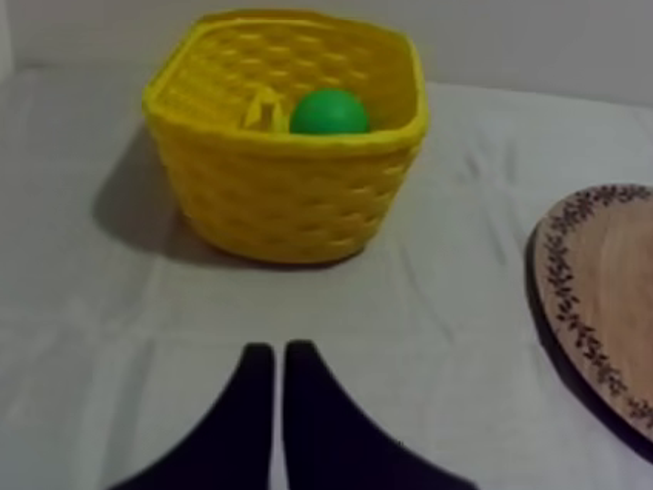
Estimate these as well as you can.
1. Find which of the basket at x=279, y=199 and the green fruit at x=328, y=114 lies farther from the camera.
the green fruit
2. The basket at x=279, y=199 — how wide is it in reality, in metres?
approximately 0.170 m
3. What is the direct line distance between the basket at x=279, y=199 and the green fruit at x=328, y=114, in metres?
approximately 0.133 m
